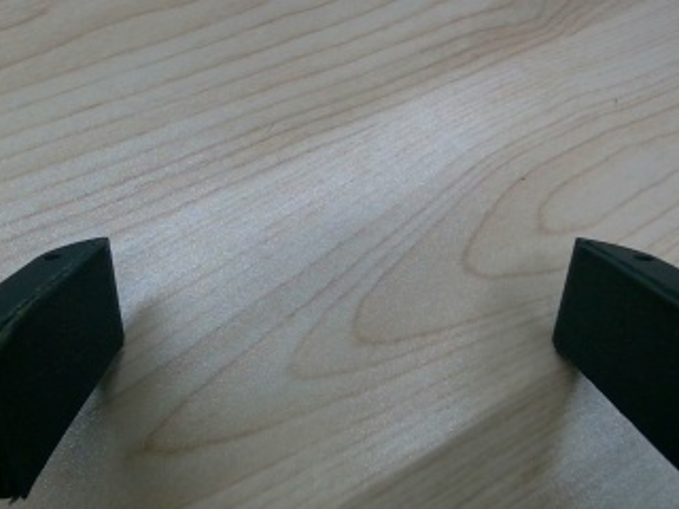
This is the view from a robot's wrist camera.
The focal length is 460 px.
Q1. In three-dimensional space, how far apart are point (565, 223) and point (153, 287)? Reply in plain English.
A1. Measured in 3D, the distance from point (565, 223) to point (153, 287) is 114 mm.

Q2. Depth comparison between point (13, 213) and point (37, 414): which is farther? Reply in plain English.
A2. Between point (37, 414) and point (13, 213), the one that lies farther from the camera is point (13, 213).

Q3. Tell me how far into the scene point (336, 56) sits, measured from the camera. Reply in plain English.
A3. The camera sees point (336, 56) at a depth of 155 mm.

